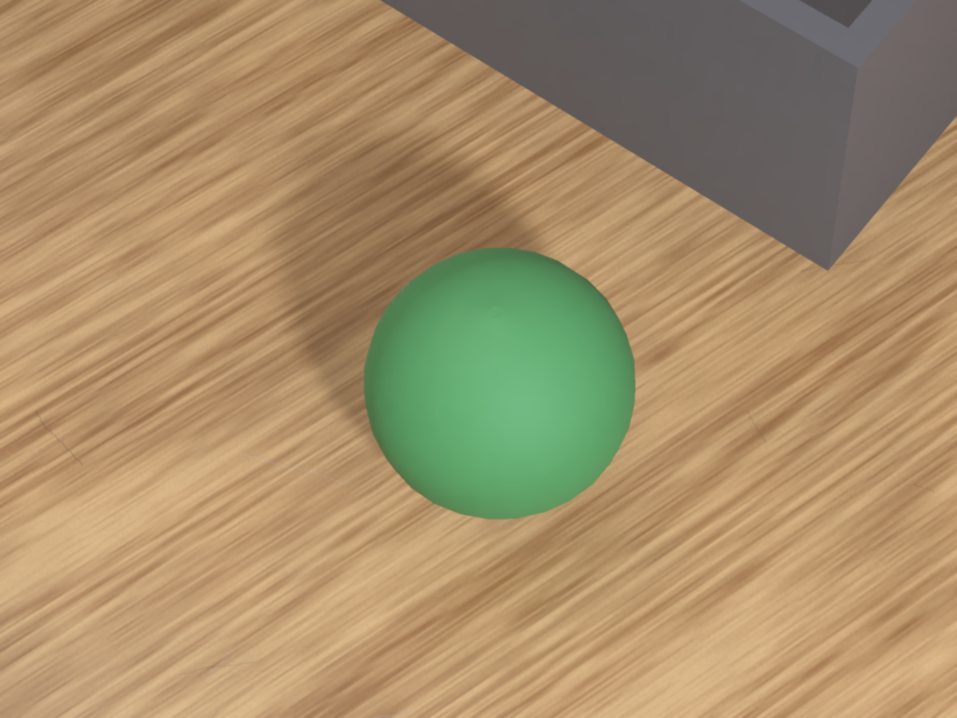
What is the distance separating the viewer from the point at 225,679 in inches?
21.89

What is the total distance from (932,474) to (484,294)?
0.364ft

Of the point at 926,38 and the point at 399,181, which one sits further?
the point at 399,181

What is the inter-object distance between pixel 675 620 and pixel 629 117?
0.121 meters

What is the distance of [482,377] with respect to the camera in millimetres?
529

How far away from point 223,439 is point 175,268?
4.7 centimetres

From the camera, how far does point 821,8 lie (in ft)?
2.086

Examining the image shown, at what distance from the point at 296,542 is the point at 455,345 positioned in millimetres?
68

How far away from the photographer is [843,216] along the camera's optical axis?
0.588 meters

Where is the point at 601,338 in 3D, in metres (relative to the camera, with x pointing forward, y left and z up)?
(0.540, -0.025, 0.004)

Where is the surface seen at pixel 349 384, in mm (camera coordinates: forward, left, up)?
(591, 29, -6)

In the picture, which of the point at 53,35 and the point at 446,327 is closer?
the point at 446,327

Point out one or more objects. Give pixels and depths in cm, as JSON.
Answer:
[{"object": "ball", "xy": [499, 383], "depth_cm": 52.9}]

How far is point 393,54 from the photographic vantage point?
2.090 ft

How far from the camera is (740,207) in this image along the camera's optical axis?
1.989 ft

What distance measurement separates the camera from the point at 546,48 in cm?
61.1

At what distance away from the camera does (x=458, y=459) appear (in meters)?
0.535
